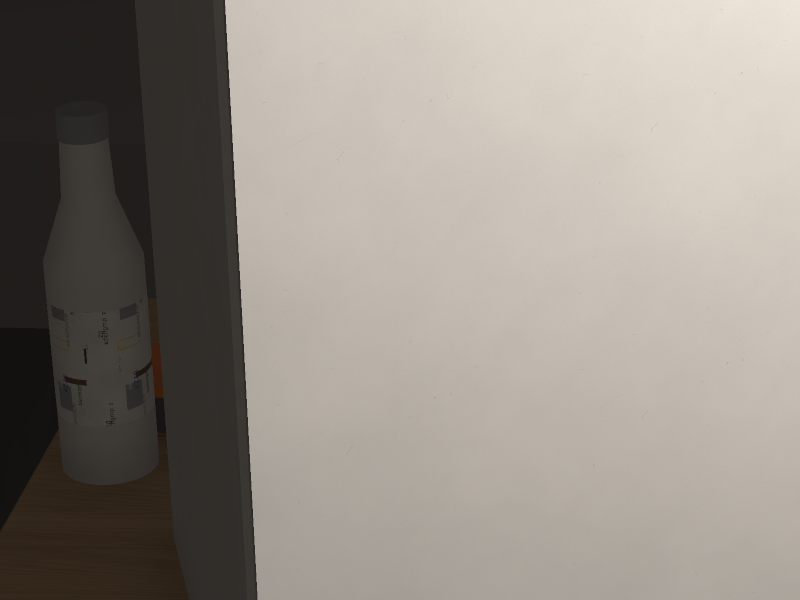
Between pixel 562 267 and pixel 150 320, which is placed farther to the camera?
pixel 150 320

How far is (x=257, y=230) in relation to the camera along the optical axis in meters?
0.760

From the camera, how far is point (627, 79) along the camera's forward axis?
77.0 centimetres

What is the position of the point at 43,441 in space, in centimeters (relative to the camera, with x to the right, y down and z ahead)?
(-50.0, 19.9, 284.1)

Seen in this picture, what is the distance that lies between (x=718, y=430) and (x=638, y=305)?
71 mm

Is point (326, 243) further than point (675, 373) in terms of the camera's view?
No

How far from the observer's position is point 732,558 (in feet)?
2.843

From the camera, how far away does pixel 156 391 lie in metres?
1.281

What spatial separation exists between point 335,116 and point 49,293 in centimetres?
49.3

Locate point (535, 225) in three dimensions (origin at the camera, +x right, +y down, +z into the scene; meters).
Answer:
(0.053, -0.029, 0.785)

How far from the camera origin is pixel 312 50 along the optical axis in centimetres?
73.8

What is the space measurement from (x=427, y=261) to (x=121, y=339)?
1.511 ft

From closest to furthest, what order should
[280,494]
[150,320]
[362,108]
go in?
[362,108] → [280,494] → [150,320]

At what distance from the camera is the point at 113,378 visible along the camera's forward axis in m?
1.211

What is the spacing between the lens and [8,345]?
9.762 ft

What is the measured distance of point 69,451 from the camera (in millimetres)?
1238

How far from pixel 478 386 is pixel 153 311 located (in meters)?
0.707
